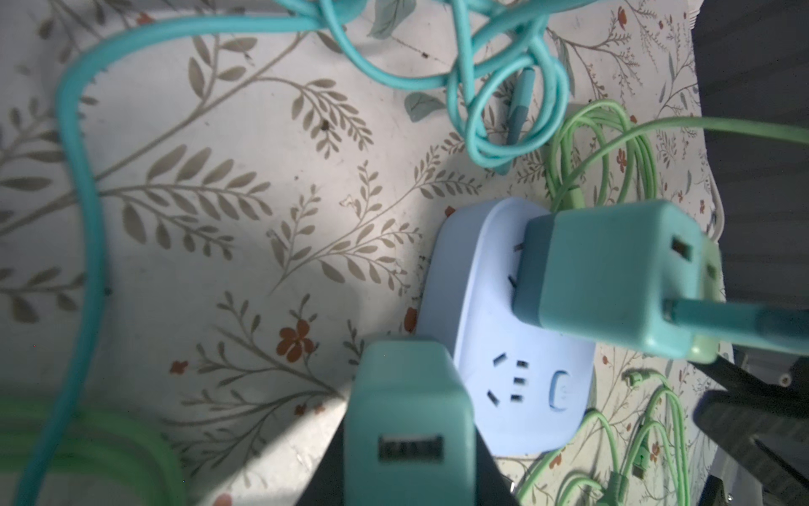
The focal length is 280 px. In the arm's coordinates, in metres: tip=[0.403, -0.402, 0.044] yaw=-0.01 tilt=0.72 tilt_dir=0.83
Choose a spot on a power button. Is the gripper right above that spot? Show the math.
Power button: pixel (560, 383)
Spot straight below the gripper: (402, 416)
Error right in the picture ≈ 0.077 m
Error up in the picture ≈ -0.002 m
Picture right, in the arm's axes = (cos(yaw), sin(yaw)) = (cos(-0.01), sin(-0.01)) = (1.000, -0.010)
Picture up, in the arm's axes = (-sin(yaw), cos(yaw)) = (0.010, 1.000)
Move = error right * picture right + error up * picture up = 0.077 * (1.000, -0.010) + (-0.002) * (0.010, 1.000) = (0.077, -0.003) m
Target = tip + move = (0.403, -0.402) + (0.077, -0.003) = (0.480, -0.405) m
Distance to move = sqrt(0.077^2 + (-0.003)^2) = 0.077 m
Lined up (within 0.02 m)? 0.077 >= 0.02, so no
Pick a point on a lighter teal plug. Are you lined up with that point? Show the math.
Lighter teal plug: pixel (408, 445)
Spot straight below the gripper: (402, 416)
Error right in the picture ≈ -0.018 m (measured in the arm's xy plane; from this camera angle, the point appears right of the landing spot)
Error up in the picture ≈ 0.013 m (measured in the arm's xy plane; from this camera angle, the point appears below the landing spot)
Picture right, in the arm's axes = (cos(yaw), sin(yaw)) = (cos(-0.01), sin(-0.01)) = (1.000, -0.010)
Picture up, in the arm's axes = (-sin(yaw), cos(yaw)) = (0.010, 1.000)
Move = error right * picture right + error up * picture up = -0.018 * (1.000, -0.010) + 0.013 * (0.010, 1.000) = (-0.018, 0.013) m
Target = tip + move = (0.403, -0.402) + (-0.018, 0.013) = (0.385, -0.389) m
Distance to move = sqrt((-0.018)^2 + 0.013^2) = 0.022 m
Lined up (within 0.02 m)? 0.022 >= 0.02, so no
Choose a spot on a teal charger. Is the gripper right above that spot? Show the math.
Teal charger: pixel (611, 260)
Spot straight below the gripper: (402, 416)
Error right in the picture ≈ 0.047 m
Error up in the picture ≈ 0.048 m
Picture right, in the arm's axes = (cos(yaw), sin(yaw)) = (cos(-0.01), sin(-0.01)) = (1.000, -0.010)
Picture up, in the arm's axes = (-sin(yaw), cos(yaw)) = (0.010, 1.000)
Move = error right * picture right + error up * picture up = 0.047 * (1.000, -0.010) + 0.048 * (0.010, 1.000) = (0.047, 0.048) m
Target = tip + move = (0.403, -0.402) + (0.047, 0.048) = (0.450, -0.354) m
Distance to move = sqrt(0.047^2 + 0.048^2) = 0.067 m
Lined up (within 0.02 m)? 0.067 >= 0.02, so no
